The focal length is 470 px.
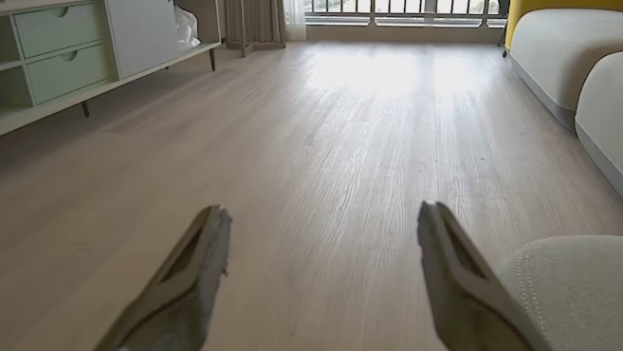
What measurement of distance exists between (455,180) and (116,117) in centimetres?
139.8

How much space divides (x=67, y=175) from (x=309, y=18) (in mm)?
2560

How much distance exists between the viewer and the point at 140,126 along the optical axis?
185.2 cm

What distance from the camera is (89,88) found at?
172.3cm

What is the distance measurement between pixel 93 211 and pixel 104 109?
95.5cm

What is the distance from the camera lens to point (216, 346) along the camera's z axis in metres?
0.828

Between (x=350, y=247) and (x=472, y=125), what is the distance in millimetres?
910

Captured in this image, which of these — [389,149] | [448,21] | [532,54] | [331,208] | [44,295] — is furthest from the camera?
[448,21]

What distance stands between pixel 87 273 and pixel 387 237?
660 millimetres

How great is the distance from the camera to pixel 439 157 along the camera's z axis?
1.499 metres

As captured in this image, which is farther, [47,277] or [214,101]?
[214,101]

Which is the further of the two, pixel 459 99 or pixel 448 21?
pixel 448 21

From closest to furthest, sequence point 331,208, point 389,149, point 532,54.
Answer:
point 331,208 → point 389,149 → point 532,54

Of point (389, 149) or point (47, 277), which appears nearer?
point (47, 277)

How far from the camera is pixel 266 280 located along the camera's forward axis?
98.4 centimetres

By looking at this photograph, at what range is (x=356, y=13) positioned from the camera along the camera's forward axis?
140.34 inches

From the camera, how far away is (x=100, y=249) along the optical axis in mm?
1107

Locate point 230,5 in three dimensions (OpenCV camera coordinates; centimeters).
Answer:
(-54.6, -115.7, 315.6)

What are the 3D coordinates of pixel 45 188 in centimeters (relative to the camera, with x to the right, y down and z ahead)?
(-78.3, 3.8, 140.5)

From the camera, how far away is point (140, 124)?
187.3 centimetres

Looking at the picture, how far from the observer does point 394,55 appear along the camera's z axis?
2927 millimetres

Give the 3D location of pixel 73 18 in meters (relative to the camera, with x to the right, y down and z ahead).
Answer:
(-0.818, -0.539, 1.599)

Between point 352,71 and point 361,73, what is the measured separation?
0.233 ft
